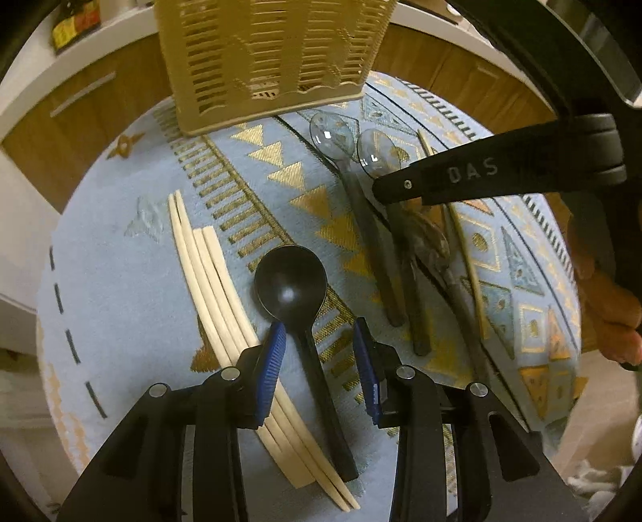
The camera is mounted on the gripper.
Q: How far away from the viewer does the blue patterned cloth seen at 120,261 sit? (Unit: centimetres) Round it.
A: 12 cm
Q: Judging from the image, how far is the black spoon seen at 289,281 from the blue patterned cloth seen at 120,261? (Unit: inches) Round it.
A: 5 in
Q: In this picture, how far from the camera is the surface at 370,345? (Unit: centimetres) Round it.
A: 10 cm
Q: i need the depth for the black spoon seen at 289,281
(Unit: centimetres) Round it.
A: 12 cm
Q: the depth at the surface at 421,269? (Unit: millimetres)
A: 158 mm
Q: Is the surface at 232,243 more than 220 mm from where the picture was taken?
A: no
